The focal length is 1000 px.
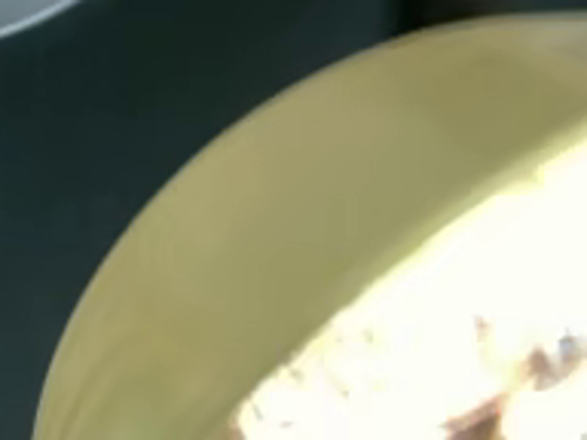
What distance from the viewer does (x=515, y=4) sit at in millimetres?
326

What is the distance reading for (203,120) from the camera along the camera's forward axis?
0.33m

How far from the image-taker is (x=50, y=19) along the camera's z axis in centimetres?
32.4

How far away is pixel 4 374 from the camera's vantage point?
33.1 cm

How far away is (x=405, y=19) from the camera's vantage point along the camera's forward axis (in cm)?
32.3

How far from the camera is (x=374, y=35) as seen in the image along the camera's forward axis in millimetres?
324

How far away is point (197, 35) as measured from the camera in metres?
0.32

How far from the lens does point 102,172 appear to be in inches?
12.88
